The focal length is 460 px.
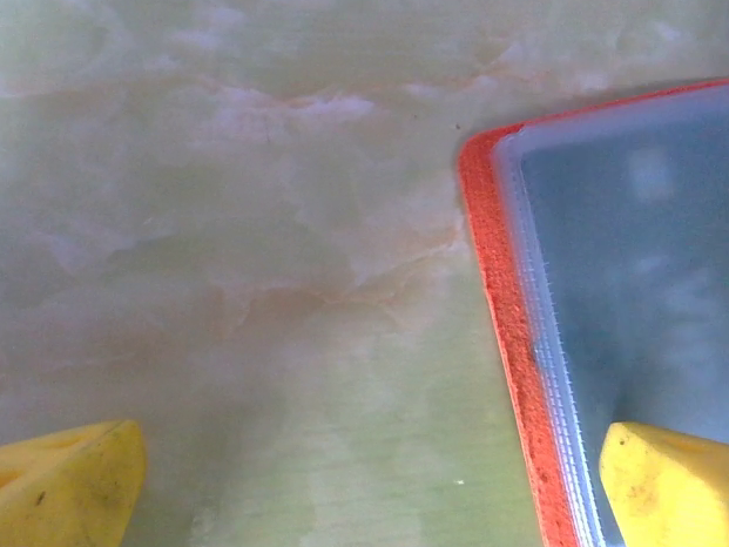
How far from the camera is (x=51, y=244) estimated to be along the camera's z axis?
9.9 cm

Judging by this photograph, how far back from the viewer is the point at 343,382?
10.2cm

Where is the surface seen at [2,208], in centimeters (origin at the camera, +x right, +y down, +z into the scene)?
(-7.8, -1.4, 9.8)

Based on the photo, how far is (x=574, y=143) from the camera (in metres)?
0.105

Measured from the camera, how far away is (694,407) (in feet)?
0.339

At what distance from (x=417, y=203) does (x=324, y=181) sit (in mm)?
22

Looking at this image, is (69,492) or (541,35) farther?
(541,35)

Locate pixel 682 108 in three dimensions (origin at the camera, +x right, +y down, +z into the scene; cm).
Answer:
(7.5, -3.9, 10.7)

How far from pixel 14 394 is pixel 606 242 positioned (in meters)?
0.134

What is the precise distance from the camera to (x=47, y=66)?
101 mm

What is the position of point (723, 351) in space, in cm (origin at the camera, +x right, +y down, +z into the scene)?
(8.1, 1.8, 10.3)

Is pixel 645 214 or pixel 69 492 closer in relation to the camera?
pixel 69 492

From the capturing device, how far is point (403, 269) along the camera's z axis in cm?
10.5

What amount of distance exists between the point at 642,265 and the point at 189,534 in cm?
11.7

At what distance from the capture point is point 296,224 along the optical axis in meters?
0.103

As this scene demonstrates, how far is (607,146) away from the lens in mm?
106

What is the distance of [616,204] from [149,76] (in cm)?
10.9

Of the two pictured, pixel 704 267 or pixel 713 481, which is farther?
pixel 704 267

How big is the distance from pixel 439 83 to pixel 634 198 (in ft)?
0.171

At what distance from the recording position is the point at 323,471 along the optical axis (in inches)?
3.99

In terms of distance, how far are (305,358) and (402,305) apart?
2.4 cm
